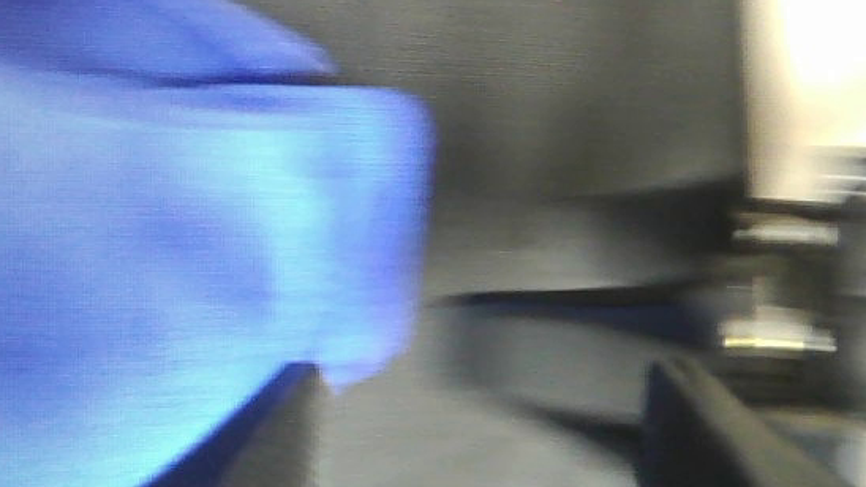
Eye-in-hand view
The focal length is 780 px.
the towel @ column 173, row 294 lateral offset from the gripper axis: 74 mm to the left
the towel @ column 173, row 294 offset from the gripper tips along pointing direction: 68 mm
